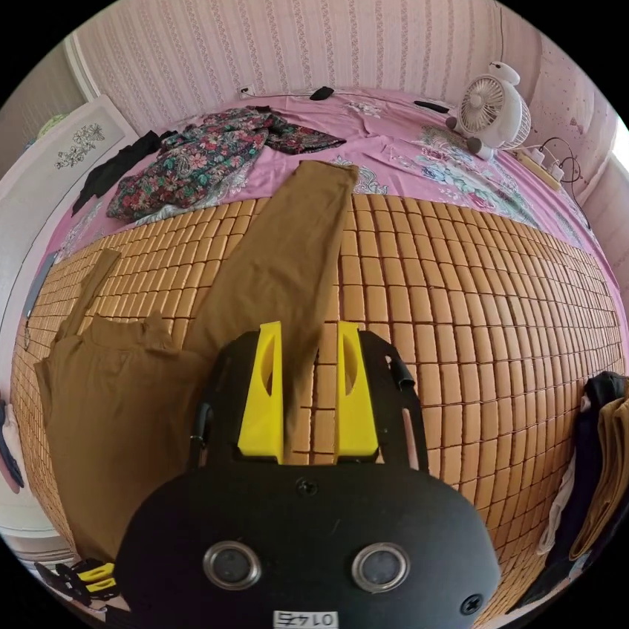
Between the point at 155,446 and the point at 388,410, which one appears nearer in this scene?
the point at 388,410

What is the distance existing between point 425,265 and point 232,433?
237 millimetres

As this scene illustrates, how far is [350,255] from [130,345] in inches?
11.61

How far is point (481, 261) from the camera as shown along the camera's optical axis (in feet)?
0.71

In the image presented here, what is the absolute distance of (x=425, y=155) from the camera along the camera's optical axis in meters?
0.33

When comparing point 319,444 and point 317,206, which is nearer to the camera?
point 319,444

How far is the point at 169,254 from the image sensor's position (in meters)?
0.26

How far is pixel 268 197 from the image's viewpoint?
279mm

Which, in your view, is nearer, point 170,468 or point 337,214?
point 170,468

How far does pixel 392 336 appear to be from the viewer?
18.6 cm

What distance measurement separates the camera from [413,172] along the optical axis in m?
0.30

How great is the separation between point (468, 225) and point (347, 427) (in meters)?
0.32

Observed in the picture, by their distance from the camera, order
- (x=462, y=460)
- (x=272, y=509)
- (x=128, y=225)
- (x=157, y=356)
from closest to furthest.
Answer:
(x=272, y=509)
(x=462, y=460)
(x=157, y=356)
(x=128, y=225)

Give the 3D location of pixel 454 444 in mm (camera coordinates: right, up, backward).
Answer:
(127, -114, -141)

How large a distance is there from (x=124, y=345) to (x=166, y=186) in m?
0.29

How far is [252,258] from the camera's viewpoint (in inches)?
9.15

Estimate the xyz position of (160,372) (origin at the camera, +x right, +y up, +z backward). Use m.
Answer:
(-0.170, -0.062, -0.186)

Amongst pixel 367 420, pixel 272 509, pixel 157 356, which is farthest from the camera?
pixel 157 356

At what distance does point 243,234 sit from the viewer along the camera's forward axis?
252 millimetres

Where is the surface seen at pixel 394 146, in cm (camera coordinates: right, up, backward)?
(17.0, 35.0, -33.8)

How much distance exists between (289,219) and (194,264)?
13.7 centimetres

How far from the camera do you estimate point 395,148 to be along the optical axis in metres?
0.34

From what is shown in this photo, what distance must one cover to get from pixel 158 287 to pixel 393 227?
31.7 centimetres
